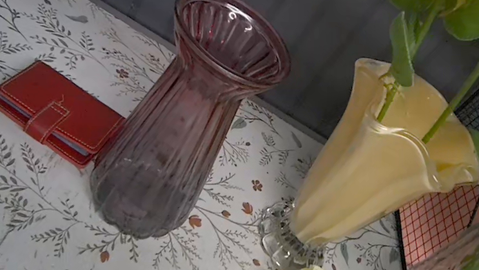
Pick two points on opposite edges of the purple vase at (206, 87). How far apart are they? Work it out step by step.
True size ≈ 22.0 cm
Opposite edges: (132, 236), (247, 6)
Apparent size = √((247 - 132)² + (236 - 6)²) = 257 px
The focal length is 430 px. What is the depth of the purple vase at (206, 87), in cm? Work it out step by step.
Depth = focal length × true size / apparent size = 430 × 22.0 / 257 = 36.8 cm
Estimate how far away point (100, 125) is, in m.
0.443
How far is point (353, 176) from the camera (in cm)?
40.0
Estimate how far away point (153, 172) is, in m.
0.364
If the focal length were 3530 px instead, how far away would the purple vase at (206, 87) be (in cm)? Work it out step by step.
Depth = focal length × true size / apparent size = 3530 × 22.0 / 257 = 302.2 cm
